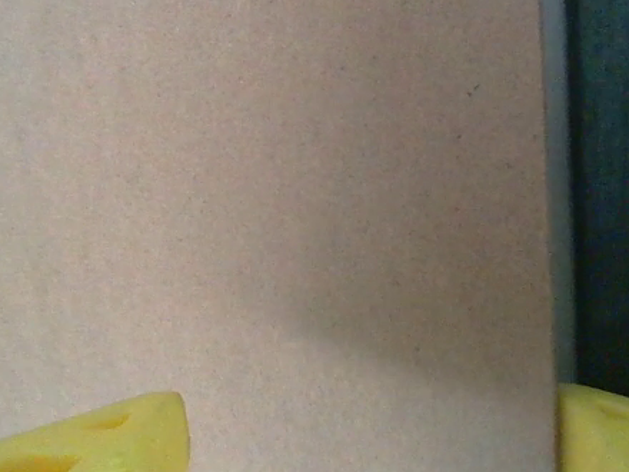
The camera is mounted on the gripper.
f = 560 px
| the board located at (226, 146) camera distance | 13.6 cm. |
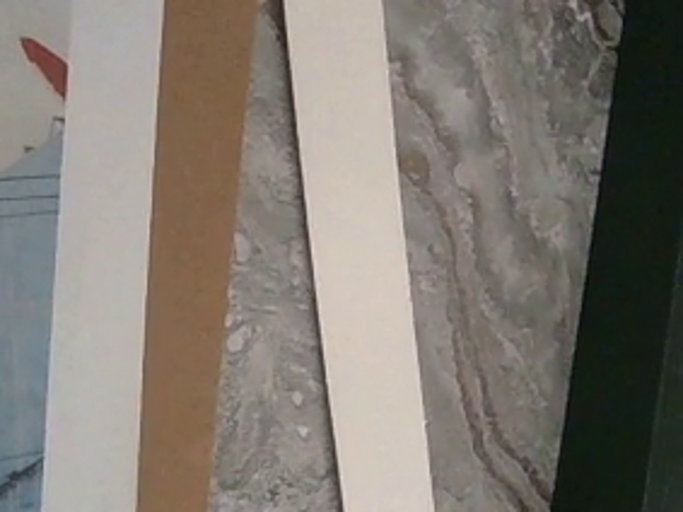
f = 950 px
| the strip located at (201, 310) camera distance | 16.9 cm. |
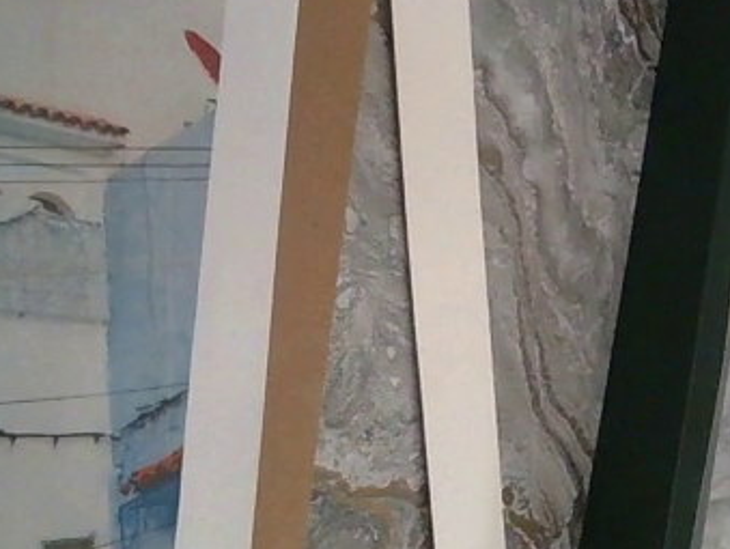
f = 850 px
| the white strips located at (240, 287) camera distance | 16.5 cm. |
